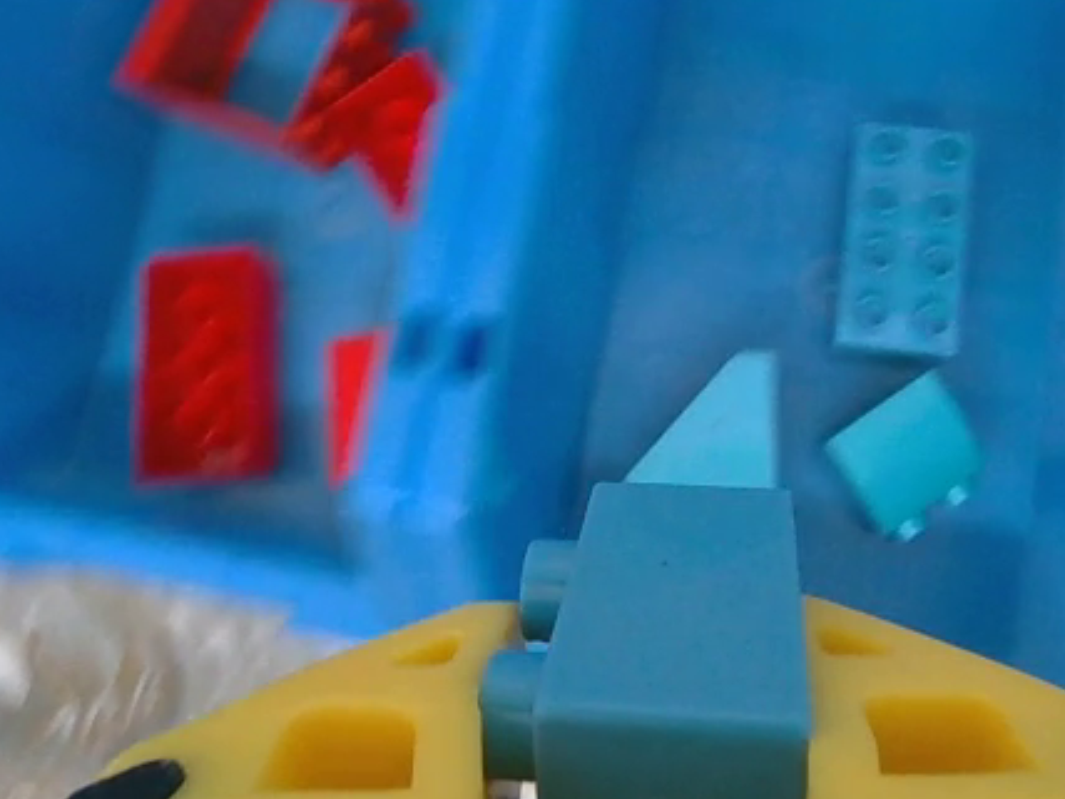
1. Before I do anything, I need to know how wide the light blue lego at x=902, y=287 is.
3.2cm
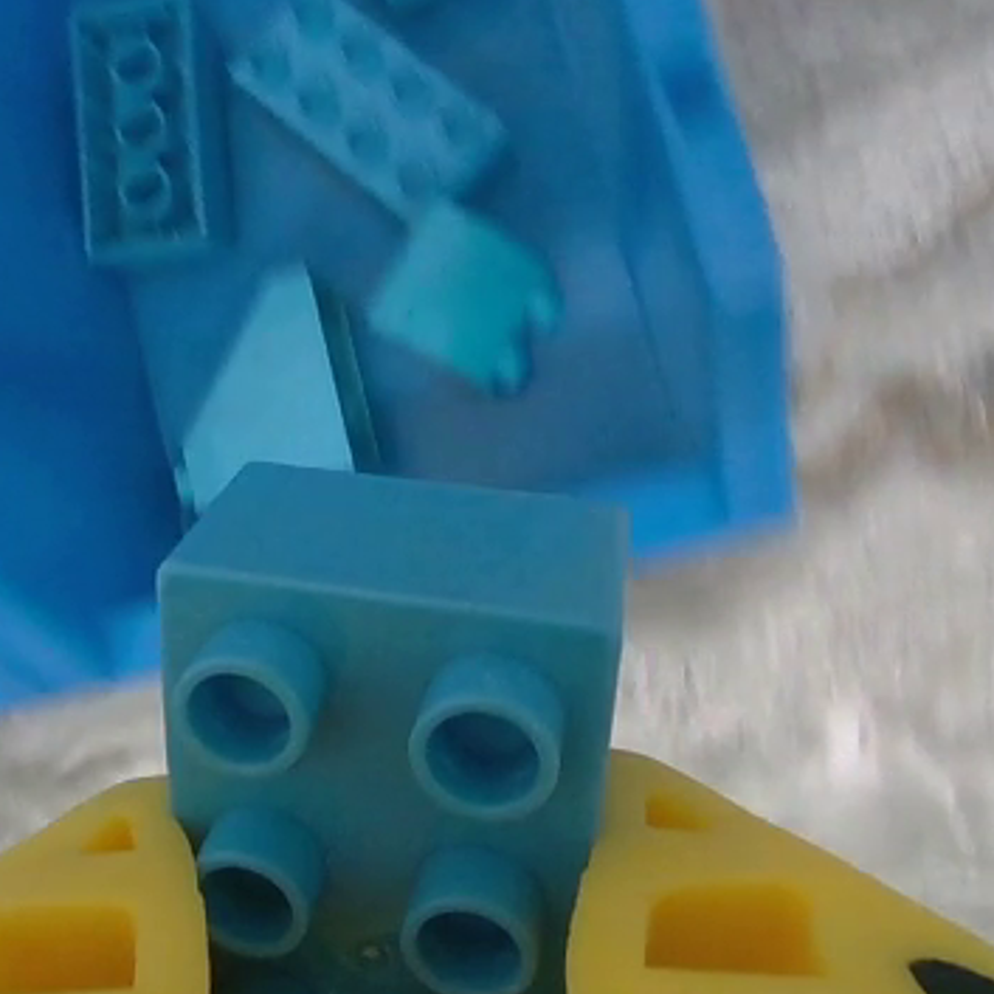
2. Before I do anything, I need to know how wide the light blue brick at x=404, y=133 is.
3.2cm
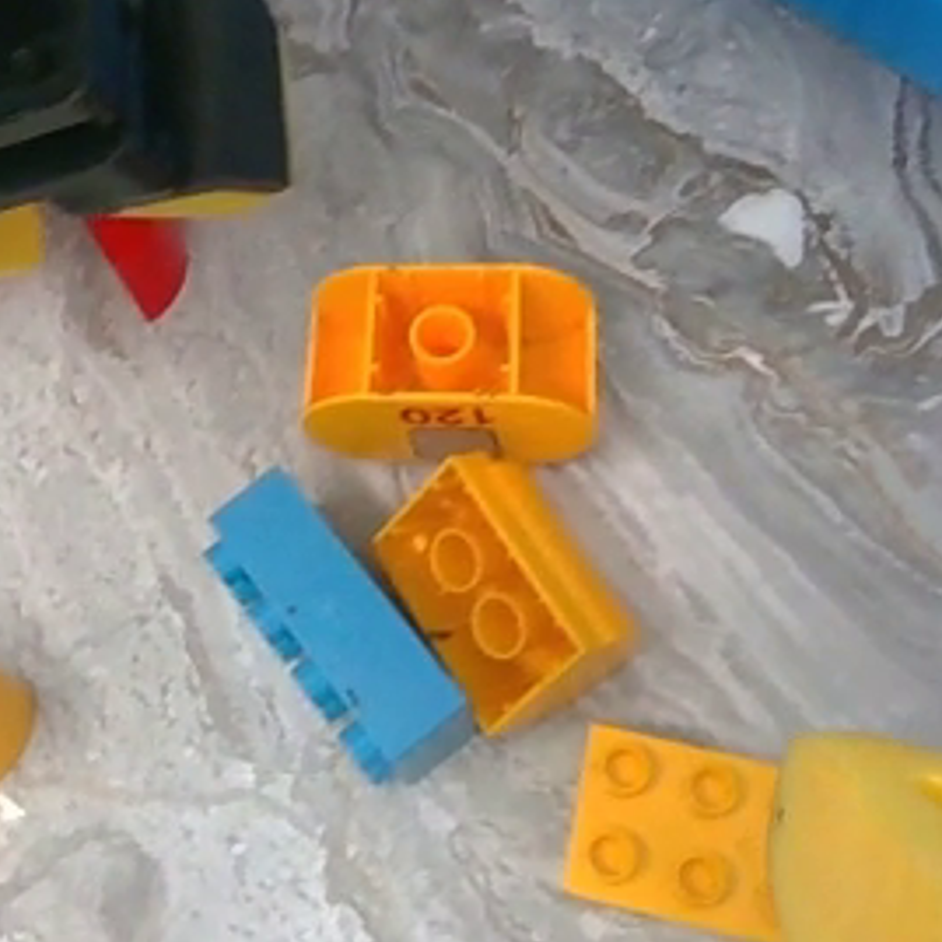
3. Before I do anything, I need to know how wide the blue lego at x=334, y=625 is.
2.3cm
